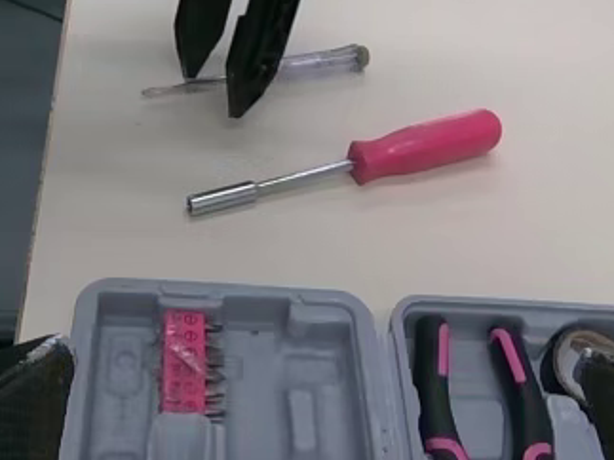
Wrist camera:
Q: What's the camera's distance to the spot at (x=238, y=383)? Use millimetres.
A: 291 mm
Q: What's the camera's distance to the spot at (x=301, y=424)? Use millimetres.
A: 280 mm
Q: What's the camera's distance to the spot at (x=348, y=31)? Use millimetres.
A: 472 mm
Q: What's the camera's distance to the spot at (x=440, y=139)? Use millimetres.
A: 394 mm
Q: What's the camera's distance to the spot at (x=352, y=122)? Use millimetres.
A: 419 mm
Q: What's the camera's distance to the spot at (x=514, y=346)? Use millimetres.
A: 311 mm
